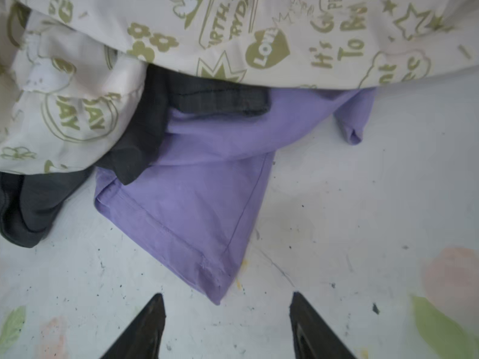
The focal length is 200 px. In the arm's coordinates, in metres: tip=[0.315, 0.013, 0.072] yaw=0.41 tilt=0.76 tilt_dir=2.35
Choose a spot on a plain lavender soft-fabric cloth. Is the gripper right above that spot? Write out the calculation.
Plain lavender soft-fabric cloth: pixel (187, 211)
Where the gripper would land: (251, 279)
Gap right in the image ≈ -0.054 m
Gap up in the image ≈ 0.050 m
Image right, in the arm's axes = (cos(yaw), sin(yaw)) = (cos(0.41), sin(0.41)) = (0.917, 0.399)
Image up, in the arm's axes = (-sin(yaw), cos(yaw)) = (-0.399, 0.917)
Move = gap right × image right + gap up × image up = -0.054 × (0.917, 0.399) + 0.050 × (-0.399, 0.917) = (-0.069, 0.024) m
New position = tip + move = (0.315, 0.013) + (-0.069, 0.024) = (0.246, 0.037) m
Distance to move = √((-0.069)² + 0.024²) = 0.073 m
Lined up (within 0.02 m)? 0.073 ≥ 0.02, so no
